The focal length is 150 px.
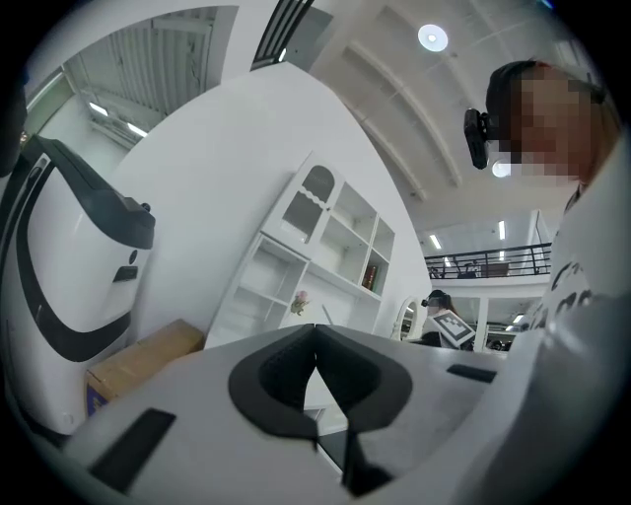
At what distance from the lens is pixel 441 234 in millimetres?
5220

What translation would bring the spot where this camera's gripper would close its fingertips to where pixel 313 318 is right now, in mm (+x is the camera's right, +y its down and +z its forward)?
(-16, 429, 924)

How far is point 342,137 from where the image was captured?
1.442 m

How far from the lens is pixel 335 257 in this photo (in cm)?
119.7

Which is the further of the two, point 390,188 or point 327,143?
point 390,188

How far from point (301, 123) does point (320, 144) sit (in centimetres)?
28.4

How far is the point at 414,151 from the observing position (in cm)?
398.7

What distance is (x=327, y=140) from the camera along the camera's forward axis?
1.308 meters

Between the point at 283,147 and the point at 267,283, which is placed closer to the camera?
the point at 267,283

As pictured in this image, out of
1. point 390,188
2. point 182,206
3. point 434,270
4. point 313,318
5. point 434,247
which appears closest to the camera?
point 182,206

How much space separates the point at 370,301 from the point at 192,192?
4.841 ft

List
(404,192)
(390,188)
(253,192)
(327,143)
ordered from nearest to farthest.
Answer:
(253,192)
(327,143)
(390,188)
(404,192)

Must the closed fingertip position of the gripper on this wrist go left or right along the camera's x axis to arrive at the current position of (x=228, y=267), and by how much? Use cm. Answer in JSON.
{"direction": "left", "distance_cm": 50.3}

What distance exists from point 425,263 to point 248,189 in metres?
2.803

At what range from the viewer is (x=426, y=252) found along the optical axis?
6130 millimetres

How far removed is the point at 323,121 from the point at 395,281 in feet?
6.621

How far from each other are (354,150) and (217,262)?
5.846ft

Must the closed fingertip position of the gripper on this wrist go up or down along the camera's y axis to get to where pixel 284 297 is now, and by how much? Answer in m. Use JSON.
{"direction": "down", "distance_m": 0.199}

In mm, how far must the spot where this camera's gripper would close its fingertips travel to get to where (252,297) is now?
849

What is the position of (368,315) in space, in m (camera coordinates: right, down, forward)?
(0.432, 0.505, 1.102)

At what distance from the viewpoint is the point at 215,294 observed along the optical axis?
735 mm

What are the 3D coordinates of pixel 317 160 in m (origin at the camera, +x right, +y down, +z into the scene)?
(0.025, -0.604, 0.888)

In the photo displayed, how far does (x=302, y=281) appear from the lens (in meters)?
1.020

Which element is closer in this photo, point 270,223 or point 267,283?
point 270,223

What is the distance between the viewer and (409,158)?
4263 mm

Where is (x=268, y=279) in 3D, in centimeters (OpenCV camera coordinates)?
(-28.7, 17.4, 90.9)

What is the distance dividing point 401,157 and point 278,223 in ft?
19.443
